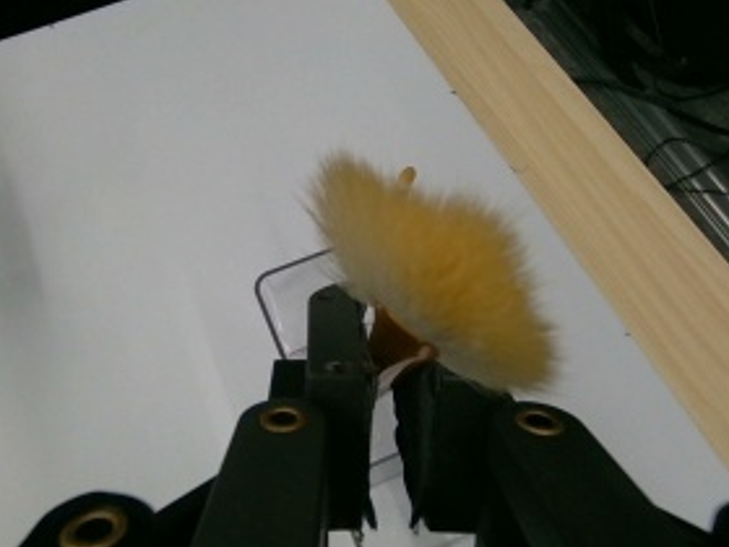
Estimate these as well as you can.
> The point at (x=506, y=428) is how far from the camera (millimetres)? Just the number.
73
> From where this photo was taken, how far away is the pale wooden strip seen at (x=602, y=196) (millimetres)? Just the number.
415
> Measure the straight-line distance from the pale wooden strip seen at (x=602, y=196) to the point at (x=50, y=35). [millimetres] Just the number.
432
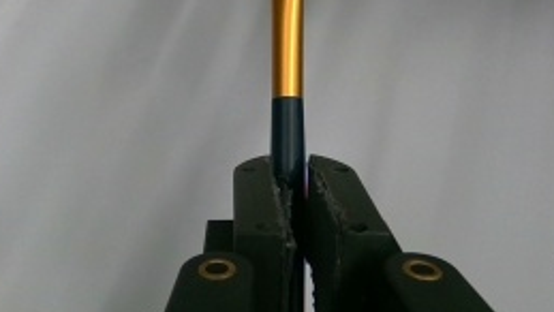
> The brush seen at (x=287, y=39) is how far from the camera (millimetres)? Just the number.
93
> From where this photo was taken, how far away is the point at (x=448, y=131) (millimetres)? Just the number.
219
> Measure the straight-line distance from the point at (x=326, y=174) to the brush seen at (x=287, y=39). [millimetres] Just the number.
28
